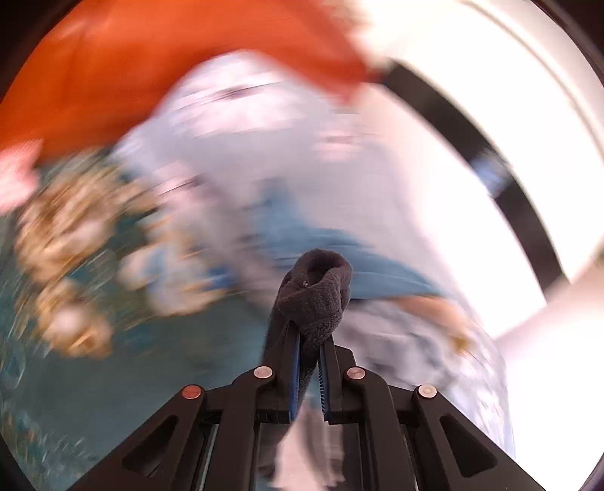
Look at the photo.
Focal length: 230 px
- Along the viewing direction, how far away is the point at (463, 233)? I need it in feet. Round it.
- 4 ft
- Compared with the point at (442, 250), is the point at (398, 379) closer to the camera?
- Yes
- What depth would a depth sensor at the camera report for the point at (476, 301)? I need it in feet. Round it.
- 4 ft
